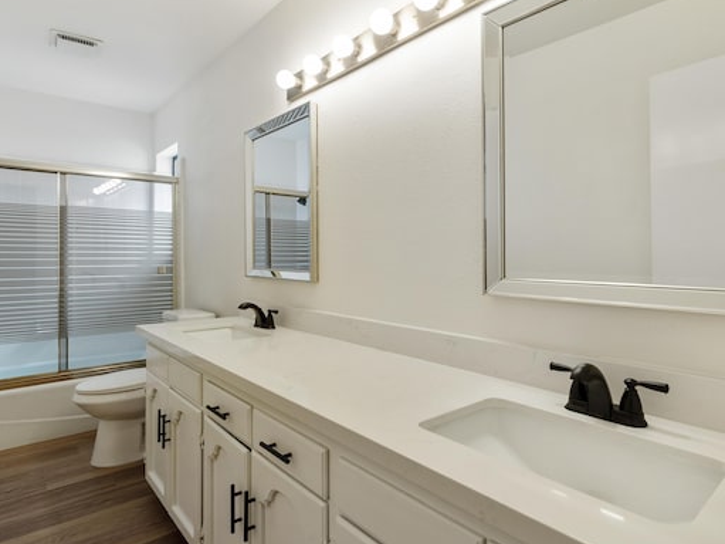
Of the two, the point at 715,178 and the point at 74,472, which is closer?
the point at 715,178

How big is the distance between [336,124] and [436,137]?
21.9 inches

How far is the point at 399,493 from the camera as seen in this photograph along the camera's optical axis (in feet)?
2.52

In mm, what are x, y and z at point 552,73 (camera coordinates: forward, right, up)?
(1139, 484, 509)

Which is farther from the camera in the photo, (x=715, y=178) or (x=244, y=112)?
(x=244, y=112)

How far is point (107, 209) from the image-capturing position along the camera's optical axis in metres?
3.07

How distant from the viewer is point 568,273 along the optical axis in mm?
1101

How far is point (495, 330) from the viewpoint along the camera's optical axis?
1.25m

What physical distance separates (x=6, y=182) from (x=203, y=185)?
4.12ft

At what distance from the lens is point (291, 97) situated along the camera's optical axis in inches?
79.9

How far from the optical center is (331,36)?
183 centimetres

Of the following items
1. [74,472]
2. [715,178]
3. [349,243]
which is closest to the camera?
[715,178]

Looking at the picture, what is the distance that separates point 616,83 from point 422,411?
868mm

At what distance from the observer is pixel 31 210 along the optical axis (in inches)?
110

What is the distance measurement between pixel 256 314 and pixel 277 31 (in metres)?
1.42

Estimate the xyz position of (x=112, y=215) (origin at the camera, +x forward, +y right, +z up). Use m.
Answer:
(3.09, -1.84, 0.42)

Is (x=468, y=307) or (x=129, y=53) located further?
(x=129, y=53)

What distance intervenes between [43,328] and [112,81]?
5.87 feet

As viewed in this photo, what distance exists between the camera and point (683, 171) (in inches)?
36.7

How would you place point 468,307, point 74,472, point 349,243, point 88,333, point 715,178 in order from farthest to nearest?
point 88,333, point 74,472, point 349,243, point 468,307, point 715,178

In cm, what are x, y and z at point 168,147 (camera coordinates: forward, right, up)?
(346, -159, 102)

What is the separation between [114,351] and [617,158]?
3282 mm

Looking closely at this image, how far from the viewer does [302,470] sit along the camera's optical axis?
3.27 ft
